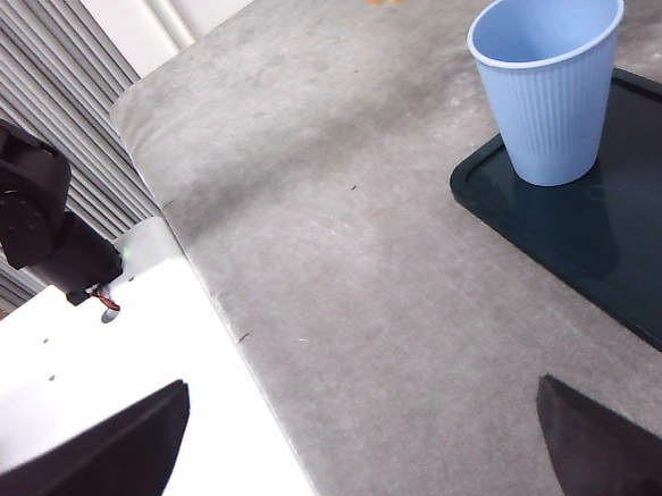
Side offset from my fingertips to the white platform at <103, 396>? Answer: Approximately 20.4cm to the left.
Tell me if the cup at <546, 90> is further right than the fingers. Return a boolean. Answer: true
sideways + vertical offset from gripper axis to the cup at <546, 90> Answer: It's 10.2cm to the right and 6.2cm up.
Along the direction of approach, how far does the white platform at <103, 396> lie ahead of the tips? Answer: Around 23.8cm forward.
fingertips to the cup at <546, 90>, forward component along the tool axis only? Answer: About 20.0cm along the axis.
